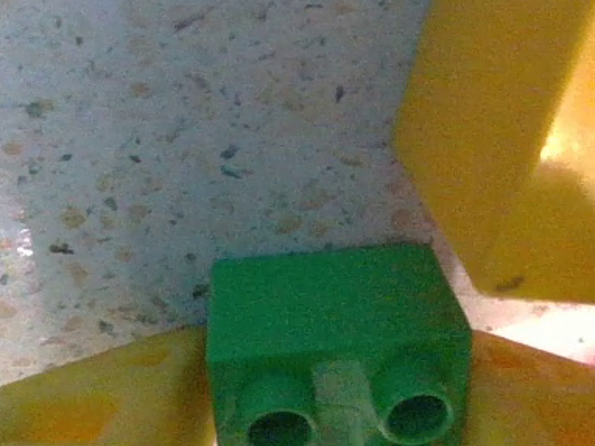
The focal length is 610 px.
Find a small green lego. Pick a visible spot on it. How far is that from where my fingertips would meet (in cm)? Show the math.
Where the fingertips would meet: pixel (324, 359), depth ≈ 9.3 cm
Small green lego: pixel (338, 351), depth ≈ 7.1 cm
Forward = object depth − fingertip depth = 7.1 − 9.3 = -2.2 cm
Right of the fingertips ≈ 0.1 cm
Down from the fingertips ≈ -0.9 cm
Total distance = √(forward² + right² + down²) = √((-2.2)² + 0.1² + (-0.9)²) = 2.4 cm
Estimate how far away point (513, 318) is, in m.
0.099
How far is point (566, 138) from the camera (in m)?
0.048
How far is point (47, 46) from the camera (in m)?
0.069
